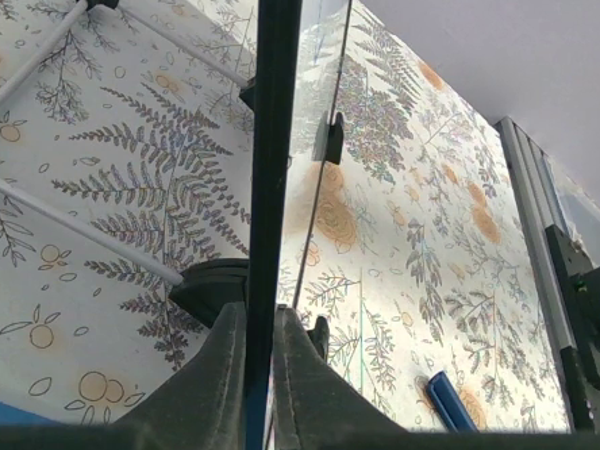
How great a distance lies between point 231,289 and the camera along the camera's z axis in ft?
0.789

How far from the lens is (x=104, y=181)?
25.7 cm

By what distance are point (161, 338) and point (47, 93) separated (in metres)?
0.126

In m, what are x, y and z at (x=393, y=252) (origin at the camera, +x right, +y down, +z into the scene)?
(0.064, 0.019, 0.404)

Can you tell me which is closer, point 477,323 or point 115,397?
point 115,397

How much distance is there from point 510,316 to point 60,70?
375 millimetres

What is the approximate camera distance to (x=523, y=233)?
61.9 centimetres

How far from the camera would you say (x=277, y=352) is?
4.32 inches

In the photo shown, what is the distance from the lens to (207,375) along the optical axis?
3.71 inches

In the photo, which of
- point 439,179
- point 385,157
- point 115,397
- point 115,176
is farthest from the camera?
point 439,179

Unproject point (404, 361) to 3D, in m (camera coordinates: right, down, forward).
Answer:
(0.060, 0.080, 0.338)

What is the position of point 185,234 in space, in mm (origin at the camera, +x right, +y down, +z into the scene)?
(-54, 5, 273)

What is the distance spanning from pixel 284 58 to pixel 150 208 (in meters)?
0.182

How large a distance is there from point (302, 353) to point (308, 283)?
0.214 meters

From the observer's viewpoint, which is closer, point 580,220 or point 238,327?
point 238,327

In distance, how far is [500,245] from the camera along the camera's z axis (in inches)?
21.55

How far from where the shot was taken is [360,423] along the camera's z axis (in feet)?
0.253

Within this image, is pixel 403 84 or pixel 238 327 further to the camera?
pixel 403 84

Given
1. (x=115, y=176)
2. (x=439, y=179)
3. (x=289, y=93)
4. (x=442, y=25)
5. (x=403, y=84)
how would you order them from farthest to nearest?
(x=442, y=25) > (x=403, y=84) > (x=439, y=179) > (x=115, y=176) > (x=289, y=93)

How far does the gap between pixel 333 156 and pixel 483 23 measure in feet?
1.366

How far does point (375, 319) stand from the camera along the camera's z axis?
0.342 metres

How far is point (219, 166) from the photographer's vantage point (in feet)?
1.052

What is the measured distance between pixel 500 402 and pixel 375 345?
11.6 cm
